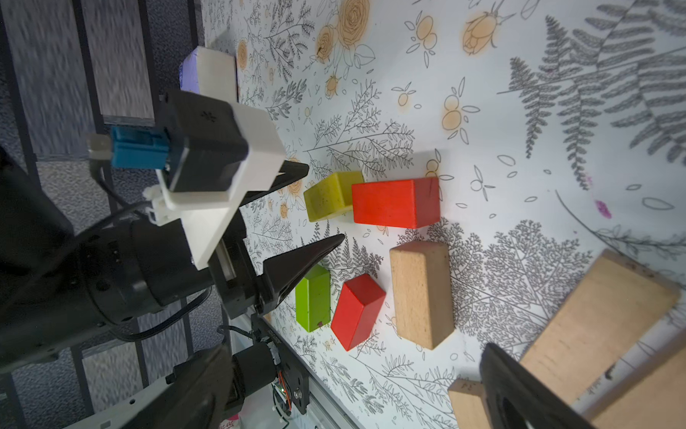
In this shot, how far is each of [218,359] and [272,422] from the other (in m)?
0.48

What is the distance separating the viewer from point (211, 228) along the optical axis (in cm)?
13.9

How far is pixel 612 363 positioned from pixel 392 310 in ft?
0.45

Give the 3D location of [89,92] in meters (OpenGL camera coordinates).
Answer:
(-0.447, 0.201, -0.465)

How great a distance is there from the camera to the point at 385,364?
0.24m

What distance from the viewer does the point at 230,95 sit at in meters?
0.43

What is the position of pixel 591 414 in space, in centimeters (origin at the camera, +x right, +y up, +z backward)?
(11.7, -8.8, -11.7)

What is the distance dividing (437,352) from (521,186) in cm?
12.6

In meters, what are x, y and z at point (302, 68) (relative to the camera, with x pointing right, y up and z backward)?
(-0.043, 0.147, -0.277)

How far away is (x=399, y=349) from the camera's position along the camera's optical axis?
22.1cm

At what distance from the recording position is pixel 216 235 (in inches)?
5.50

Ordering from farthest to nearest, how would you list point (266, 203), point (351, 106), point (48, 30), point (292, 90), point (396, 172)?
point (48, 30)
point (266, 203)
point (292, 90)
point (351, 106)
point (396, 172)

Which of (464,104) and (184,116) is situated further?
(464,104)

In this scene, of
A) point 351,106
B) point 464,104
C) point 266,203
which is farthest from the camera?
point 266,203

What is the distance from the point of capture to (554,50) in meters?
0.12

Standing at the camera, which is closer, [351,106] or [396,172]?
[396,172]

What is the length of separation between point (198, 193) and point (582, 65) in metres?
0.18

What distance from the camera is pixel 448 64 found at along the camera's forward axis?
0.16 m

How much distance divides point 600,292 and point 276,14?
0.37 m

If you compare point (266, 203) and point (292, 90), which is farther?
point (266, 203)

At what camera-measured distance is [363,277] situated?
233 millimetres

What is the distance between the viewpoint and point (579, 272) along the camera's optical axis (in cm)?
12.0

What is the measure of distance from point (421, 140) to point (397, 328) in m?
0.12
